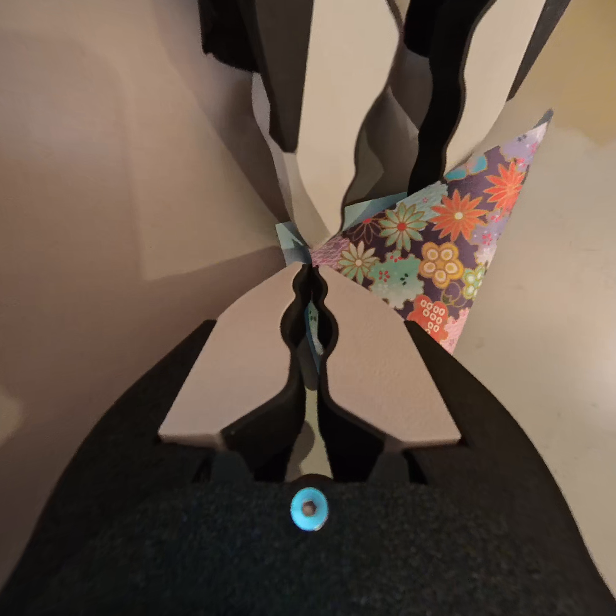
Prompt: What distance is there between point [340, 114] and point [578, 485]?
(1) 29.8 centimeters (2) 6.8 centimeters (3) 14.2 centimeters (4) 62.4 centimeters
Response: (1) 29.8 centimeters

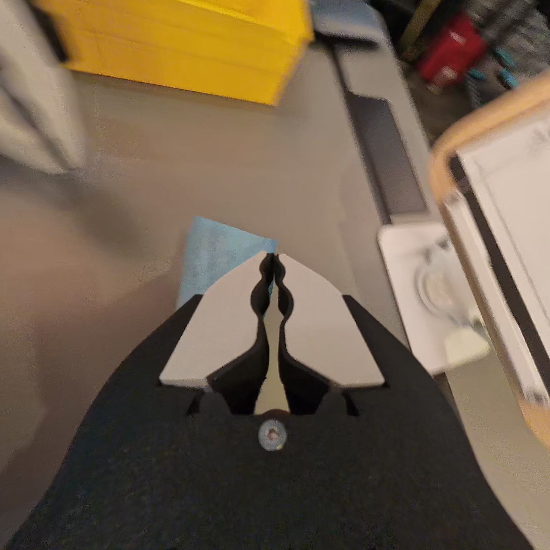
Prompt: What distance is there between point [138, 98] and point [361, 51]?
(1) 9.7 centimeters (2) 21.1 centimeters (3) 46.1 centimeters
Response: (3) 46.1 centimeters

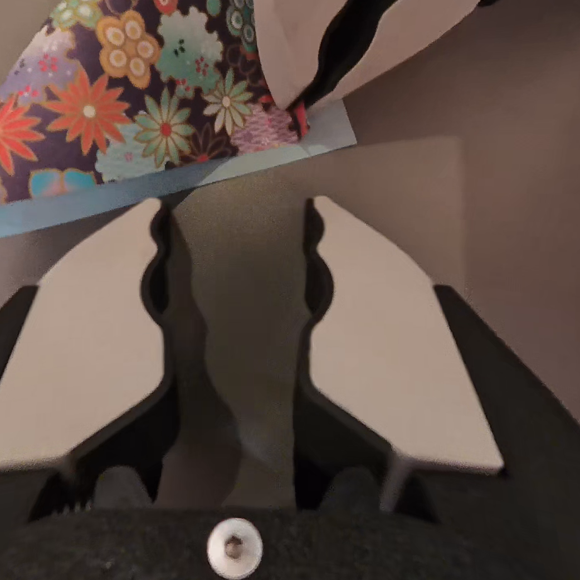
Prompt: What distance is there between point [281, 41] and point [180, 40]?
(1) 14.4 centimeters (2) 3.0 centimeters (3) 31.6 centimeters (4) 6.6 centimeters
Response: (2) 3.0 centimeters

